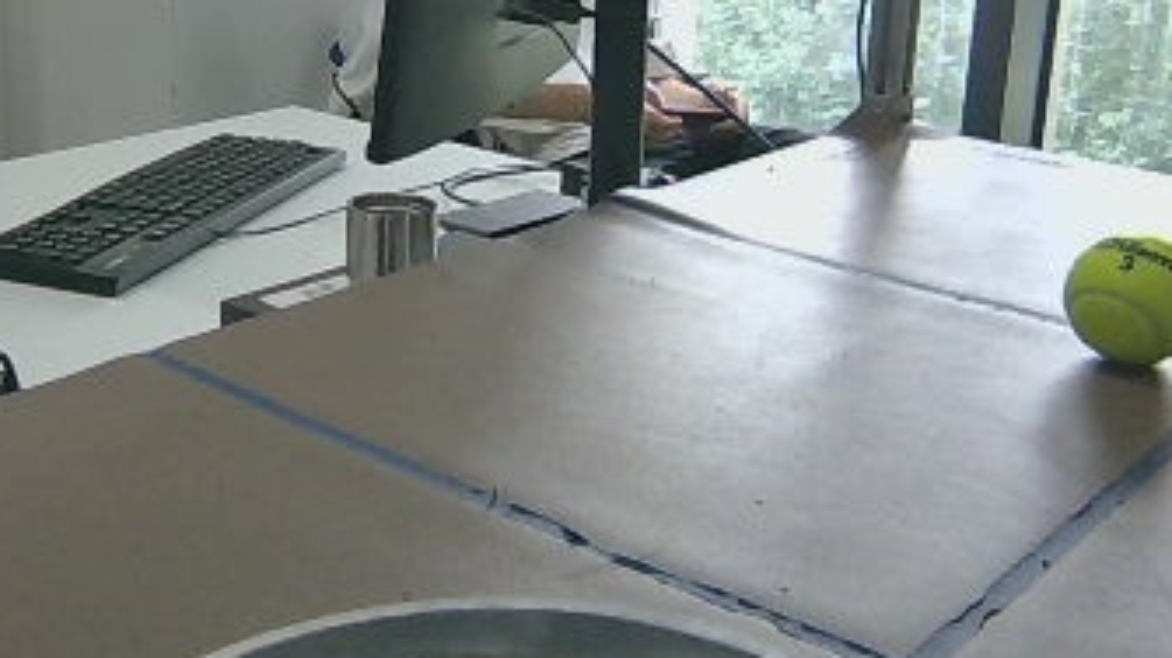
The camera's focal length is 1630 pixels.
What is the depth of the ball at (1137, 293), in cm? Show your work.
Actual size ≈ 6.4 cm
Edges: (1137, 236), (1137, 365)
Apparent size = 365 - 236 = 129 px
Depth = focal length × actual size / apparent size = 1630 × 6.4 / 129 = 80.9 cm
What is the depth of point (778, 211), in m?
1.102
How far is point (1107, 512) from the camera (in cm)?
66.3
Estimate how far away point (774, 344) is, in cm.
84.6
